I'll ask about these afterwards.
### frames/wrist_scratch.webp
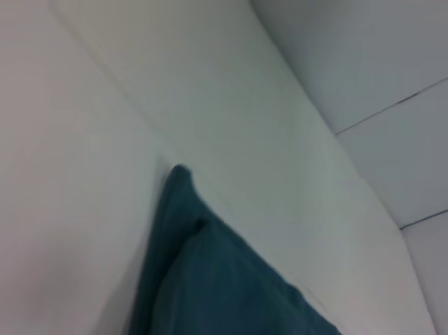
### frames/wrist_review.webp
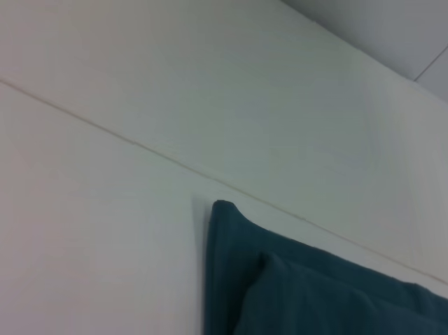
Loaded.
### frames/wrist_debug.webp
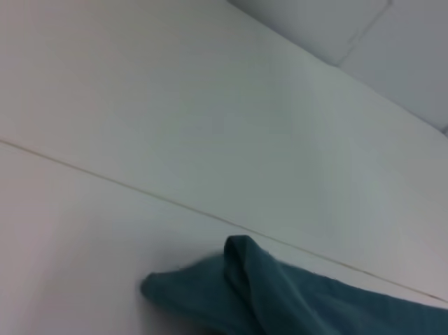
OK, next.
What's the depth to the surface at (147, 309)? roughly 263 millimeters
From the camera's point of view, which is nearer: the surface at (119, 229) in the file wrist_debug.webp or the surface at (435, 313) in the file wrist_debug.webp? the surface at (119, 229) in the file wrist_debug.webp
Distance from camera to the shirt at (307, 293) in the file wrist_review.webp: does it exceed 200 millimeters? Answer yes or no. yes
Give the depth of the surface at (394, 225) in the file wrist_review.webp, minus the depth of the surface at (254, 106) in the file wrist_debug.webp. -145 millimeters
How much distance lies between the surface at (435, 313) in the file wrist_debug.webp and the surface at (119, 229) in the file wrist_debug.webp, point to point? roughly 344 millimeters
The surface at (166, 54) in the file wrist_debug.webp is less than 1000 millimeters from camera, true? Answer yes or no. yes
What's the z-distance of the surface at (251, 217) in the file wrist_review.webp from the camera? roughly 306 millimeters
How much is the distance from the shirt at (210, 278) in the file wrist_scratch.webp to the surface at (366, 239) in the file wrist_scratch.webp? roughly 556 millimeters
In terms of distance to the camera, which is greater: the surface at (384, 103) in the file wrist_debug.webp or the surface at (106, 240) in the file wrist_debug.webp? the surface at (384, 103) in the file wrist_debug.webp
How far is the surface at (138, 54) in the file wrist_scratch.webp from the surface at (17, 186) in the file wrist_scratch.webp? roughly 195 millimeters
